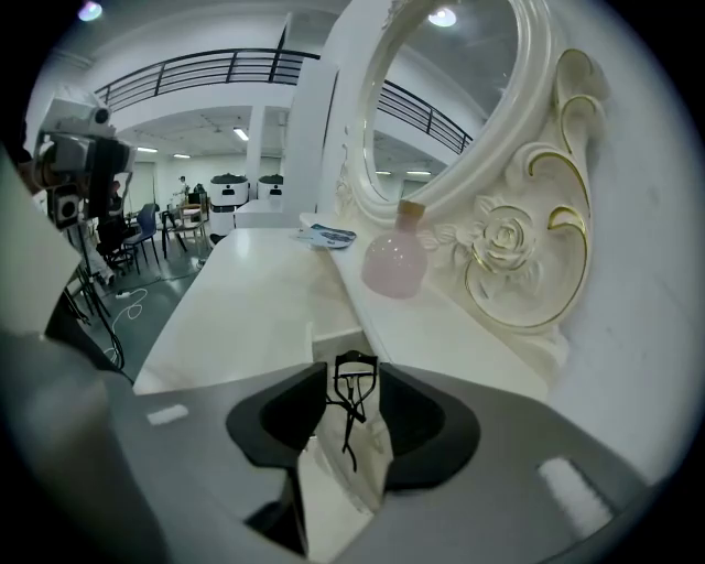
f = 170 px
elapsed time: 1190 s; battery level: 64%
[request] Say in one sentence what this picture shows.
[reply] A gripper with black fingers is over a white dressing table that has an ornate mirror and a pink bottle on it.
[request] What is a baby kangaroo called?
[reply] A joey
[request] Judging from the image, how far is the surface at (263,311) from the pink bottle seen at (394,264) (m)?
[reply] 0.226 m.
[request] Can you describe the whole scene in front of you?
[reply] You are at a white dressing table with a carved, gold-trimmed mirror, and a pink bottle and a blue patterned item lie on it. A black metal tool is between your gripper fingers. Behind the table is a large white room with chairs, equipment and an upper level with a dark railing.
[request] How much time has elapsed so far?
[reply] The elapsed time is 1190 s.
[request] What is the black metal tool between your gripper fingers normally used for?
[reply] It looks like an eyelash curler, which is used to bend eyelashes upwards.
